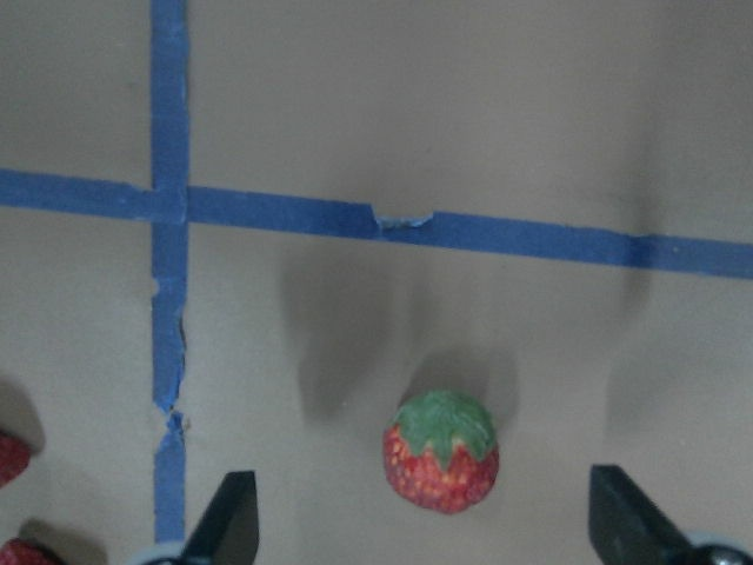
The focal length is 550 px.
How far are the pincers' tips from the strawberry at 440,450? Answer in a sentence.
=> Right now, the strawberry at 440,450 is 2.1 centimeters from the gripper tips.
